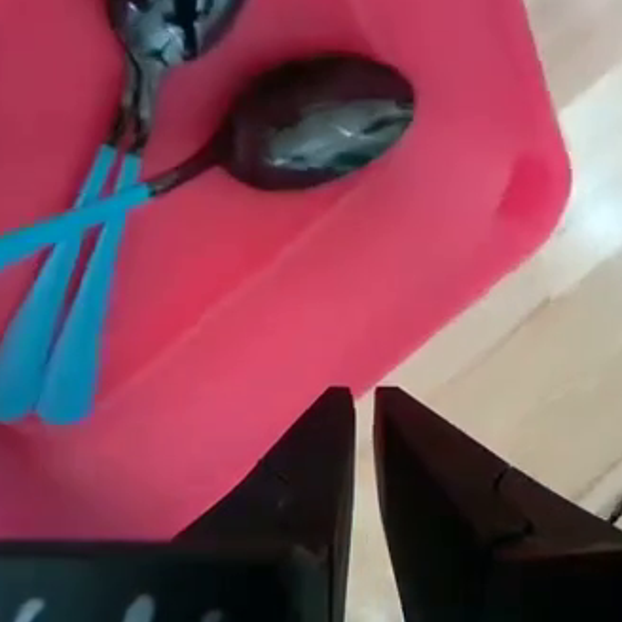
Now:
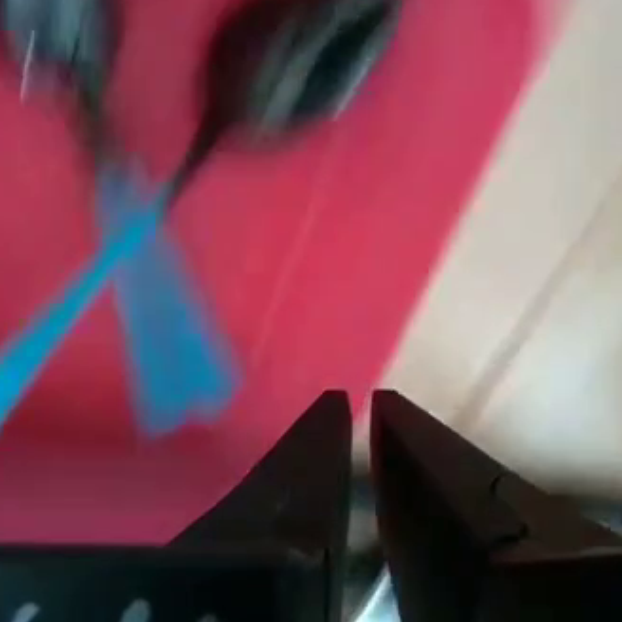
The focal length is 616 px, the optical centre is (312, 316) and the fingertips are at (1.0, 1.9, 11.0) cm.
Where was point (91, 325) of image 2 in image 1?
[2, 283]
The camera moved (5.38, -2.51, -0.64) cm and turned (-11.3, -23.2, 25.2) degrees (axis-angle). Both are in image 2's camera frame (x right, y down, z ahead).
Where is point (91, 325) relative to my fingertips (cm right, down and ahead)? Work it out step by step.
Same point in image 1: (2, 283)
Lens distortion: small
Corrected for the turn = (2, 283) rotated by (11.3, 23.2, -25.2) degrees = (254, 243)
Parallax in x = 254 - 91 = 163 px
Pixels from centre = 254 - 312 = -58 px
Depth = (focal length × move right - pixels from centre × move ahead) / parallax = (616 × 5.38 - (-58) × (-0.64)) / 163 = (3314.08 - 37.12) / 163 = 3276.96 / 163 = 20.1 cm
Right of the camera = (x - centre x) × depth / focal length = (91 - 312) × 20.1 / 616 = -7.2 cm
Down from the camera = (y - centre y) × depth / focal length = (325 - 316) × 20.1 / 616 = 0.3 cm
From the fingertips = (right, down, depth) - fingertips = (-7.2, 0.3, 20.1) - (1.0, 1.9, 11.0) = (-8.2, -1.6, 9.1) cm
Between the fingers? no
